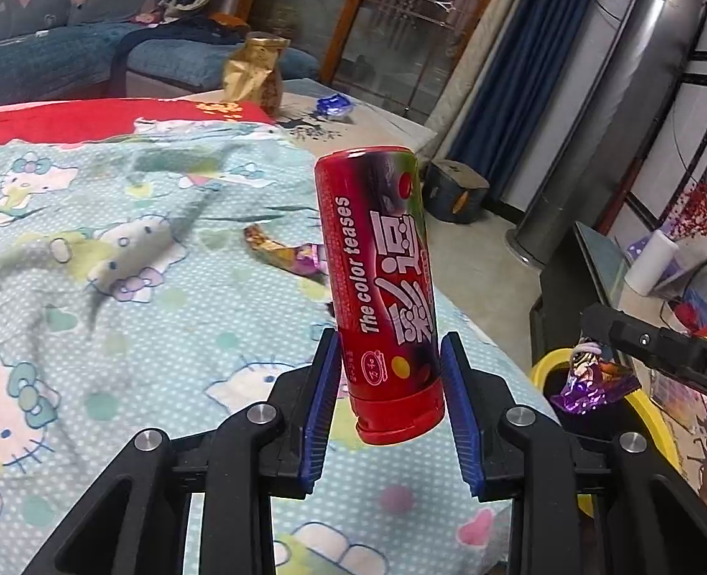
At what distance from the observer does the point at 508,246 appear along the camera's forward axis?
1886 millimetres

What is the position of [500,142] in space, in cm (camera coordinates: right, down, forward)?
(79.3, -78.1, 185.4)

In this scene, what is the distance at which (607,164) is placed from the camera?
147.4 cm

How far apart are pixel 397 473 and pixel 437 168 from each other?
178.5 centimetres

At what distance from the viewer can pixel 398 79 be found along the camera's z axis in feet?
7.195

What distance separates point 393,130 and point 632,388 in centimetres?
137.3

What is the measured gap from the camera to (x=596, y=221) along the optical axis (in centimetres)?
168.6

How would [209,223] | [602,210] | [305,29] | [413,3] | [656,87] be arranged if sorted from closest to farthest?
[209,223] → [656,87] → [602,210] → [413,3] → [305,29]

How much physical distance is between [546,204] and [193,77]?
179.4 cm

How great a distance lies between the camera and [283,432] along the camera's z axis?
80 mm

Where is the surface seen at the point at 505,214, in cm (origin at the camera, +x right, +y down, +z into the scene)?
(90.7, -43.0, 213.5)

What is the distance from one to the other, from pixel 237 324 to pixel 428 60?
236.6 cm

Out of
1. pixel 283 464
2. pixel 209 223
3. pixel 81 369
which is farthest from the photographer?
pixel 209 223

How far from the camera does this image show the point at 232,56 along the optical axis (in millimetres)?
883

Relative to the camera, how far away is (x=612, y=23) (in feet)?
4.395

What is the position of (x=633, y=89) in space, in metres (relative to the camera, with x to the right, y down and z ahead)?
(1.266, -0.881, 1.217)

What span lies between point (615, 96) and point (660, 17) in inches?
19.52

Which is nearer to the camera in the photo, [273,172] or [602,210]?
[273,172]

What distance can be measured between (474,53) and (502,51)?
156 millimetres

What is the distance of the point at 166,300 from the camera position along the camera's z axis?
0.264 meters

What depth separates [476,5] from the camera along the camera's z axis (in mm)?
1772

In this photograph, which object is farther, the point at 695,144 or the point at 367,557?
the point at 695,144

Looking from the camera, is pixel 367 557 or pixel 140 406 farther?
pixel 140 406
